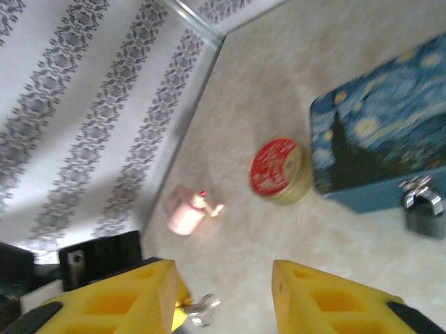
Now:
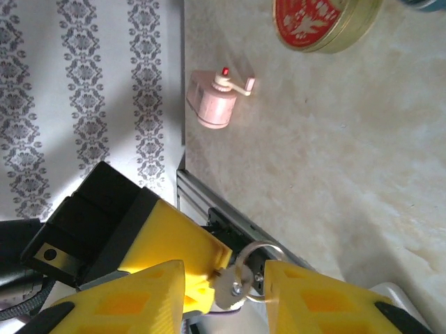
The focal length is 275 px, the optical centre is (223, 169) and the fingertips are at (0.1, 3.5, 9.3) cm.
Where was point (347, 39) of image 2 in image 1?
[289, 200]
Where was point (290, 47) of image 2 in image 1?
[253, 193]
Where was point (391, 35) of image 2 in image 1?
[313, 207]
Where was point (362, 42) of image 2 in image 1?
[297, 205]
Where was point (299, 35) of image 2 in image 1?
[261, 188]
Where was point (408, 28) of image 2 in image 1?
[322, 206]
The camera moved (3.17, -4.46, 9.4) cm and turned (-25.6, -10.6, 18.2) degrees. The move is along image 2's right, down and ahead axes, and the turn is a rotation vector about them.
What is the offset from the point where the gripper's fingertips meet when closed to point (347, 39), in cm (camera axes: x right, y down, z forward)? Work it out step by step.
In image 1: (289, 200)
Lens distortion: small
With the camera's turn undone = (289, 200) rotated by (25.6, 10.6, -18.2) degrees = (339, 38)
Shift in x = 339 − 347 = -8 px, too small to triangulate
Depth by eye ≈ 23.9 cm
Right of the camera ≈ 10.9 cm
Down from the camera ≈ -11.5 cm
From the fingertips = (right, down, depth) − fingertips = (10.9, -11.5, 23.9) − (0.1, 3.5, 9.3) = (10.8, -15.0, 14.6) cm
Between the fingers? no
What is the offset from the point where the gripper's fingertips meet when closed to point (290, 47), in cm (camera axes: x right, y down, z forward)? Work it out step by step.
In image 1: (253, 193)
Lens distortion: small
With the camera's turn undone = (253, 193) rotated by (25.6, 10.6, -18.2) degrees = (296, 45)
Shift in x = 296 − 290 = 6 px, too small to triangulate
Depth by eye ≈ 26.6 cm
Right of the camera = (x − centre x) × depth / focal length = (290 − 223) × 26.6 / 275 = 6.5 cm
Down from the camera = (y − centre y) × depth / focal length = (47 − 169) × 26.6 / 275 = -11.8 cm
From the fingertips = (right, down, depth) − fingertips = (6.5, -11.8, 26.6) − (0.1, 3.5, 9.3) = (6.4, -15.3, 17.3) cm
Between the fingers? no
